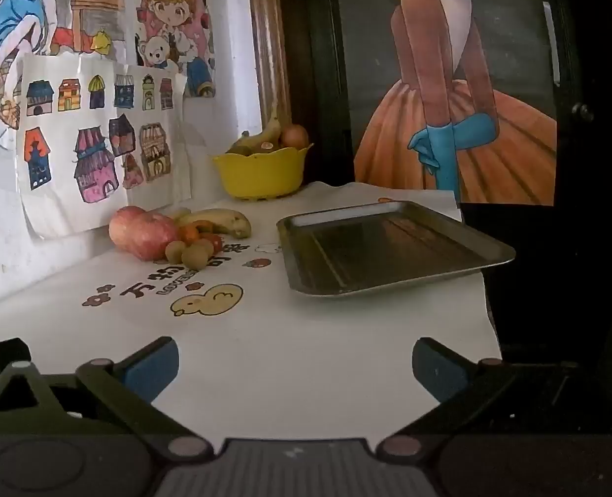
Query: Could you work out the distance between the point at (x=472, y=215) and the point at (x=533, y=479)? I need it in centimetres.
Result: 104.2 centimetres
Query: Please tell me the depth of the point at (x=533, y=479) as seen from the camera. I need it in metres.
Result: 0.040 metres
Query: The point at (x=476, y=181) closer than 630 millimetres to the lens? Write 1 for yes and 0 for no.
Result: 0
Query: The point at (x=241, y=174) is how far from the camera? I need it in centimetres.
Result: 69.8 centimetres
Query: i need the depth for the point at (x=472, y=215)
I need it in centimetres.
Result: 97.3 centimetres
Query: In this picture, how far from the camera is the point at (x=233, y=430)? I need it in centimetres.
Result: 17.2 centimetres
